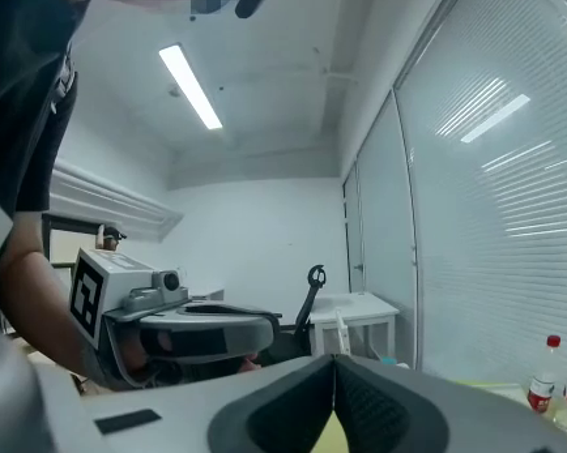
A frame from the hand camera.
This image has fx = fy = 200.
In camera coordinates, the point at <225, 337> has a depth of 12.6 centimetres.
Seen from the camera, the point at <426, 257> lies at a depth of 91.3 centimetres.
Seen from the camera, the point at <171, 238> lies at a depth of 353.8 centimetres.
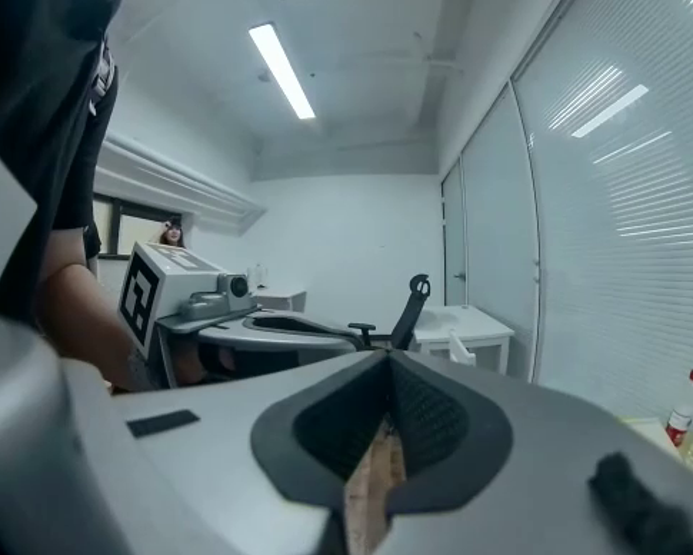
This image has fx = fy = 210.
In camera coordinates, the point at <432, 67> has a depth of 172.9 centimetres.
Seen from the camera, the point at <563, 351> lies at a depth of 72.3 centimetres.
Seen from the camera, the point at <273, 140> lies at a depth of 340.8 centimetres.
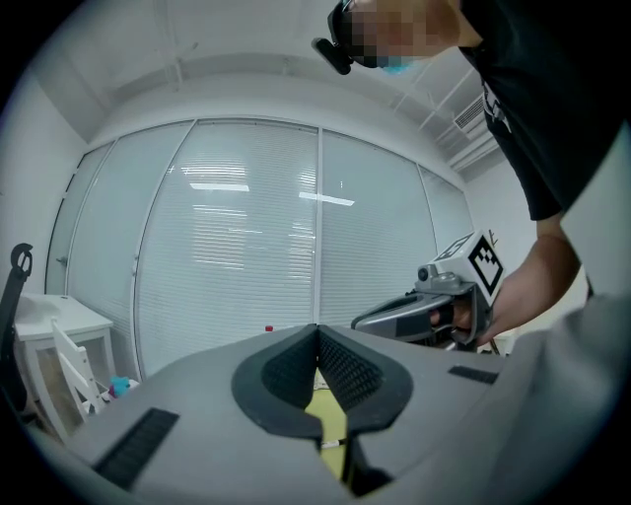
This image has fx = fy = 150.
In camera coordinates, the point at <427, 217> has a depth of 122.0 centimetres.
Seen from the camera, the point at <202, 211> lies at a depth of 74.9 centimetres.
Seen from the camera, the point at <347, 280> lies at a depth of 88.6 centimetres.
